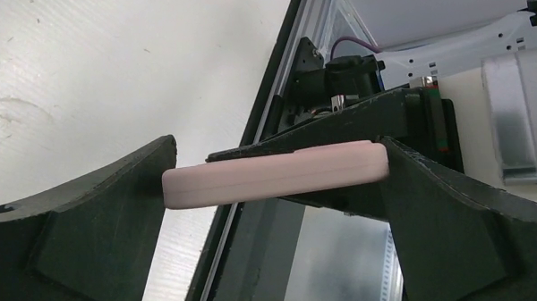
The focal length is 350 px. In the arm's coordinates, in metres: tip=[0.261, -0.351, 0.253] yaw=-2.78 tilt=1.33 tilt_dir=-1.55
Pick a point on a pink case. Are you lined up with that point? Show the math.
Pink case: at (351, 163)
Going straight down, the gripper lands at: (47, 170)
Gap right in the image ≈ -0.008 m, ignoring height (the point only appears right of the landing spot because of the viewpoint)
Gap up in the image ≈ -0.012 m
Image right, in the arm's axes = (cos(yaw), sin(yaw)) = (cos(-2.78), sin(-2.78)) = (-0.935, -0.354)
Image up, in the arm's axes = (-sin(yaw), cos(yaw)) = (0.354, -0.935)
Move = gap right * image right + gap up * image up = -0.008 * (-0.935, -0.354) + (-0.012) * (0.354, -0.935) = (0.003, 0.014) m
Goal = tip + move = (0.261, -0.351) + (0.003, 0.014) = (0.264, -0.337) m
Length of the move = sqrt(0.003^2 + 0.014^2) = 0.014 m
Lined up (within 0.02 m)? 0.014 < 0.02, so yes
